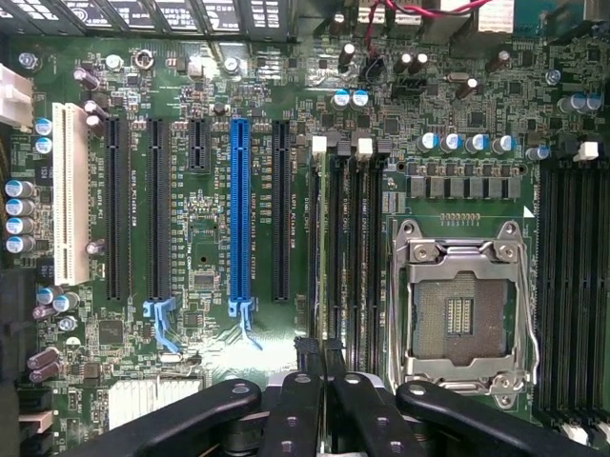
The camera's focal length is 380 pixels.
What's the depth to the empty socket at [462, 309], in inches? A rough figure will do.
8 in from the camera.
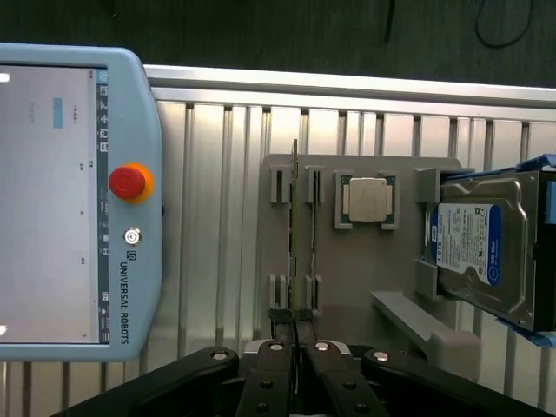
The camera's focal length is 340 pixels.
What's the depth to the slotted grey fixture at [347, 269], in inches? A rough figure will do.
14 in from the camera.
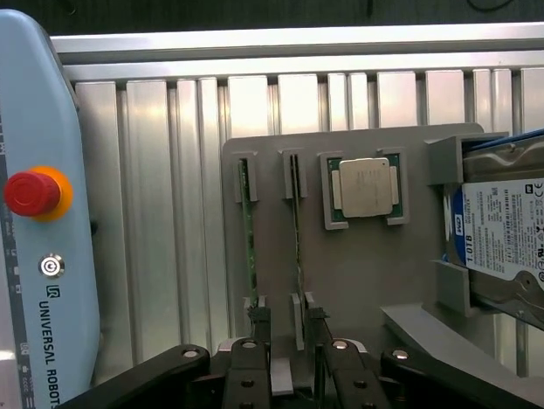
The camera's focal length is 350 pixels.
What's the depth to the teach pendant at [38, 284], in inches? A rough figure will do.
9 in from the camera.
